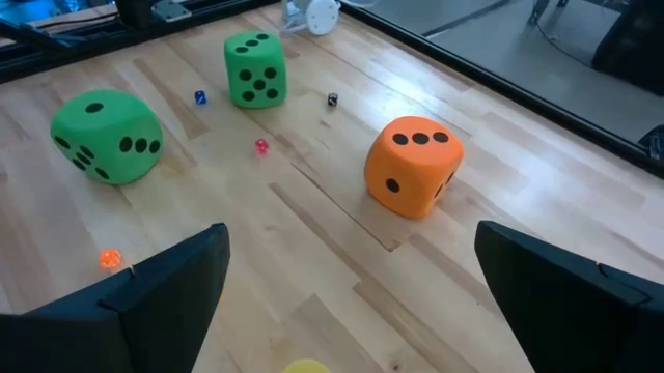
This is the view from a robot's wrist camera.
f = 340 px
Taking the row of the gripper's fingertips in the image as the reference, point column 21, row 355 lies below it.
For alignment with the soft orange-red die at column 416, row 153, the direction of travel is right.
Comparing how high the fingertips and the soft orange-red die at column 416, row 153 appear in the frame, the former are lower.
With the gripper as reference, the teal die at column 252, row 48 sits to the left.
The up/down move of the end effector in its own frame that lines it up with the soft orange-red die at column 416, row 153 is 0.034 meters down.
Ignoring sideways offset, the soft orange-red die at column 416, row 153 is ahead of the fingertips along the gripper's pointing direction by 0.229 meters.
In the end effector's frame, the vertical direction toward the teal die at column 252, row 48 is up.
